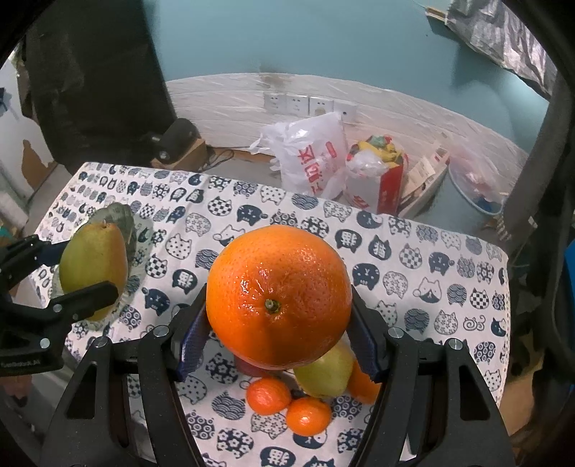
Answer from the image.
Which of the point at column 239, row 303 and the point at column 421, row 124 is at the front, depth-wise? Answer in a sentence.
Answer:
The point at column 239, row 303 is closer to the camera.
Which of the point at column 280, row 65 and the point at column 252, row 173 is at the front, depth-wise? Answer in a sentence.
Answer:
The point at column 280, row 65 is closer to the camera.
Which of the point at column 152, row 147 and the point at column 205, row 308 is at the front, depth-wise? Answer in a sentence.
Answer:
The point at column 205, row 308 is closer to the camera.
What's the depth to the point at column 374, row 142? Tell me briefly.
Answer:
Roughly 61.5 cm.
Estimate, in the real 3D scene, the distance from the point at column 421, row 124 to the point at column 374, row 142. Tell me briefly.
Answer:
19.4 cm or so.
